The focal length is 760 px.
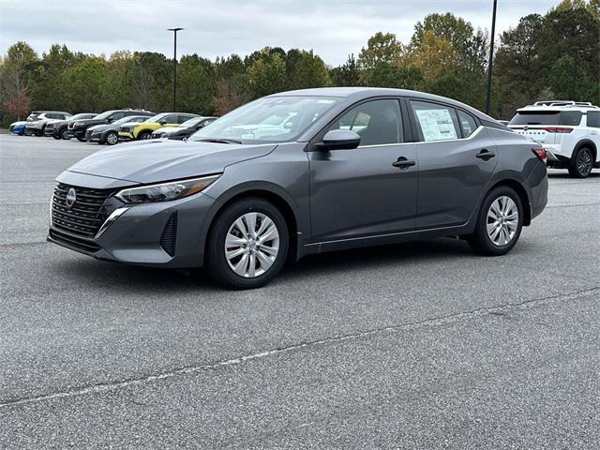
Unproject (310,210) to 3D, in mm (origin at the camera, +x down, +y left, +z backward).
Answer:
(-116, -86, -6109)

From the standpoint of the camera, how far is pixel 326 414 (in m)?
3.55

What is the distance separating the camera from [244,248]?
5.80 meters

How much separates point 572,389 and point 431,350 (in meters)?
0.87

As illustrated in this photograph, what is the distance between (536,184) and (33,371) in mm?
5630

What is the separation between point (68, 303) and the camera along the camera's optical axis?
209 inches

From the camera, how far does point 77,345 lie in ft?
14.5

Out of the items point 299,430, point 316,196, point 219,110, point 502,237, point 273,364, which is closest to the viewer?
point 299,430

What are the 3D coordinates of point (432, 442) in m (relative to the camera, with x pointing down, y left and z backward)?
(0.94, -0.57, -3.29)

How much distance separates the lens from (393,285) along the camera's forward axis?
625 cm

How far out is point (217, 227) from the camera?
5.65m

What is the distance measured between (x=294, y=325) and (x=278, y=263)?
1098mm

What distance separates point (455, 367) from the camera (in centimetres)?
425

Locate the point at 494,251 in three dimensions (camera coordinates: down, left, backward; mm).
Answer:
(266, -1937, -7590)

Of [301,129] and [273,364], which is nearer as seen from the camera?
[273,364]

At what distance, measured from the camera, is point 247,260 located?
19.1 feet

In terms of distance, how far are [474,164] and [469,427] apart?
4.18m

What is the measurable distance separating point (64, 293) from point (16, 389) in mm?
1894

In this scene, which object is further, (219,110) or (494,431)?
(219,110)

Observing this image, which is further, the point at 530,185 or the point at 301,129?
the point at 530,185

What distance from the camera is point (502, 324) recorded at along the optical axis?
16.9 feet

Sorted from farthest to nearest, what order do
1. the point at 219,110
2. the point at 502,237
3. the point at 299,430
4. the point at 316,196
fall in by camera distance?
the point at 219,110 > the point at 502,237 > the point at 316,196 > the point at 299,430

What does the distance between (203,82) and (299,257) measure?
6459 centimetres
